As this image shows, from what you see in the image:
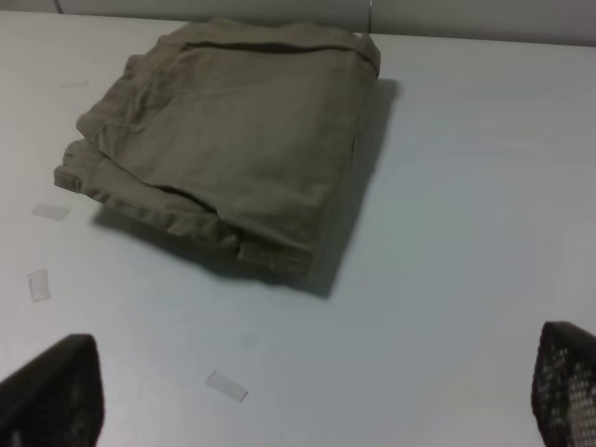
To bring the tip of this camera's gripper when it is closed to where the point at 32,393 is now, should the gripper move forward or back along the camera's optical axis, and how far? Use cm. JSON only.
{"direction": "back", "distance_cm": 2.9}

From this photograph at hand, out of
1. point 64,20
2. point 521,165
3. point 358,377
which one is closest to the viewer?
point 358,377

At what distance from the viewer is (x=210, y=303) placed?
1.197ft

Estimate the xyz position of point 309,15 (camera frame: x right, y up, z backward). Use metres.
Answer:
(0.016, 0.254, -0.679)

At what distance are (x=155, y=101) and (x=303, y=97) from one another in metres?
0.116

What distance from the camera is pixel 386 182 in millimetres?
442

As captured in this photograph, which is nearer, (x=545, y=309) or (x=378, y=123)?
(x=545, y=309)

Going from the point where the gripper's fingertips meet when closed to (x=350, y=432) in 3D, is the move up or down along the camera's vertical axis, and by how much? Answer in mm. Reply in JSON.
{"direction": "down", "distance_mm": 80}

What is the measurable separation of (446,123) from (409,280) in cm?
19.0

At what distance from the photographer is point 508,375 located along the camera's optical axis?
0.321 m

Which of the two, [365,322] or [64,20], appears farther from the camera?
[64,20]

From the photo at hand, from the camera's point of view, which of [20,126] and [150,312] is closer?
[150,312]

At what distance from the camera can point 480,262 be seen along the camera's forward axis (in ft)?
1.245

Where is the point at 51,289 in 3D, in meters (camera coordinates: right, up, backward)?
(-0.164, -0.042, -0.381)

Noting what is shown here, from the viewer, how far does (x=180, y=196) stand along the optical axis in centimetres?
35.5

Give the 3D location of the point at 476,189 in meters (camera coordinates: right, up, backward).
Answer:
(0.139, 0.028, -0.433)

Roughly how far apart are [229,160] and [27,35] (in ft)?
1.384

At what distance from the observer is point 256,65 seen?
0.470 m

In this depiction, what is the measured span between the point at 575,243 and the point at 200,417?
0.912ft

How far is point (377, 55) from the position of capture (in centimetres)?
48.4

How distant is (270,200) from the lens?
0.356 metres

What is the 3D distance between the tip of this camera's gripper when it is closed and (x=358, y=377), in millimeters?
215

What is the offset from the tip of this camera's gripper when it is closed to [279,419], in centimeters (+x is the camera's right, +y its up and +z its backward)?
(-1.3, -7.5, -19.0)

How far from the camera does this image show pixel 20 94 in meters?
0.564

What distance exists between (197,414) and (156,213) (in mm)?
122

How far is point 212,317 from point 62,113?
0.972 feet

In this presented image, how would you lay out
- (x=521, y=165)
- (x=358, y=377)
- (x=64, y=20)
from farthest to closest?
(x=64, y=20) > (x=521, y=165) > (x=358, y=377)
